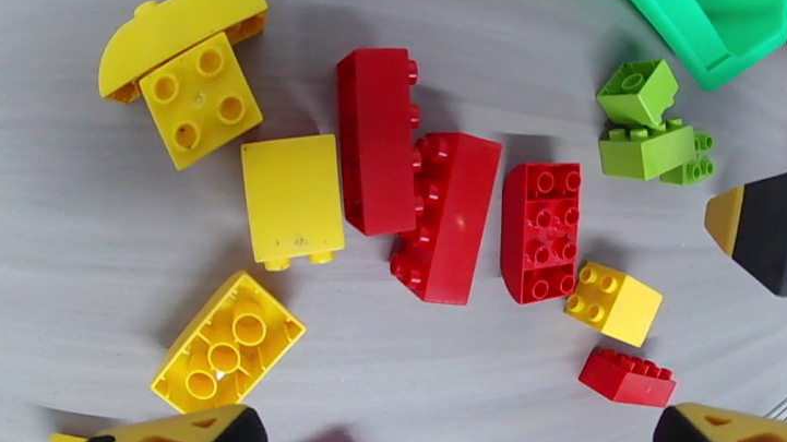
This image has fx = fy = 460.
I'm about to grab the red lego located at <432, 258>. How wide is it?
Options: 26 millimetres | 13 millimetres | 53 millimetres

26 millimetres

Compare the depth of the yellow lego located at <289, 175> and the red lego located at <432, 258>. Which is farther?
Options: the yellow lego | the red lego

the red lego

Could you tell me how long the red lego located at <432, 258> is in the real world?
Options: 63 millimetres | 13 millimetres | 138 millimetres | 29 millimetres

63 millimetres

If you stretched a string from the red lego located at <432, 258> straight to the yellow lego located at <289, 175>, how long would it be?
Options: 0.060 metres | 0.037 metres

0.060 metres

